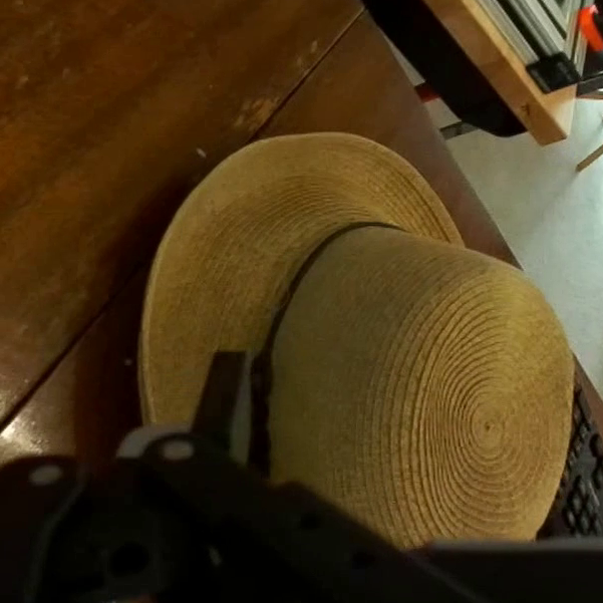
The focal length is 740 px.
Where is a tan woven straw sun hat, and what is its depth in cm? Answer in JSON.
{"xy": [418, 352], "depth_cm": 32.9}
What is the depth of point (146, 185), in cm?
37.2
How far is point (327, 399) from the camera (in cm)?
33.9
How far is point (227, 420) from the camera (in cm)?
12.7
